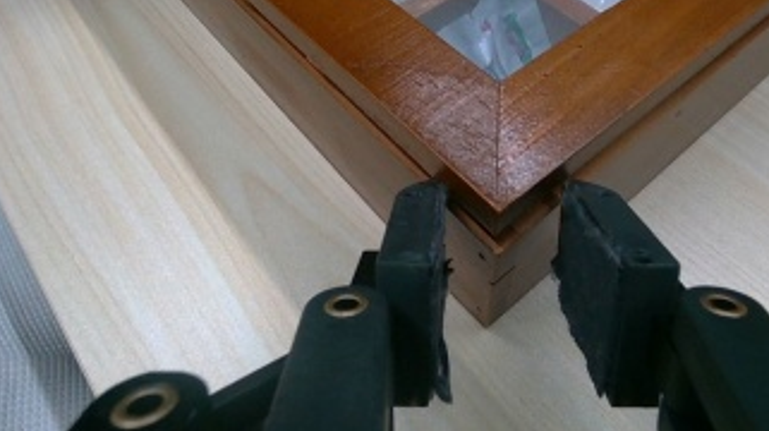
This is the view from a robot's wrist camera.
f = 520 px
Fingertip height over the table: 45 millimeters
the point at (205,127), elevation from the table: 0 millimeters
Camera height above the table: 144 millimeters
